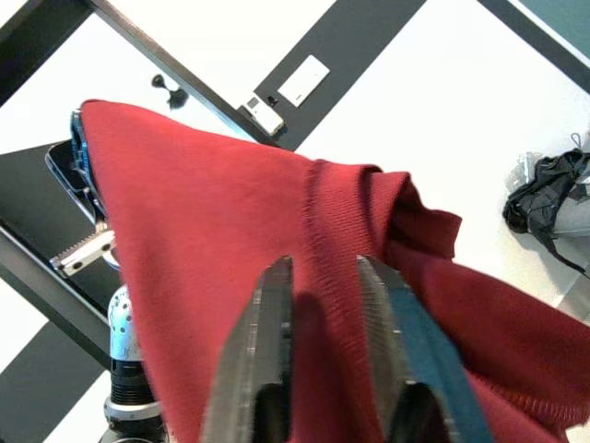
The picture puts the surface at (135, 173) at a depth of 151mm.
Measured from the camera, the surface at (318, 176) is 132mm away.
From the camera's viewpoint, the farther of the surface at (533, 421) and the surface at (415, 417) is the surface at (533, 421).
